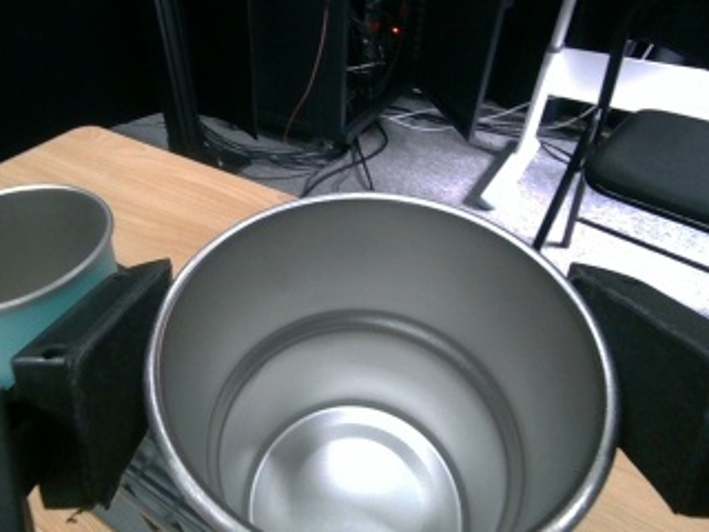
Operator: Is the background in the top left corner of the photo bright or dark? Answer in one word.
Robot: Dark
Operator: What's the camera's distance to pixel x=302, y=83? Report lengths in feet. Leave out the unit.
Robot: 5.3
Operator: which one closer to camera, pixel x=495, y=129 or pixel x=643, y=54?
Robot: pixel x=643, y=54
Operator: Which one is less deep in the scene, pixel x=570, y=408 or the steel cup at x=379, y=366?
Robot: pixel x=570, y=408
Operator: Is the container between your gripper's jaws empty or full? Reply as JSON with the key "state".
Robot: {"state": "empty"}
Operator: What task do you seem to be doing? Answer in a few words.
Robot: Gripping a metal cup
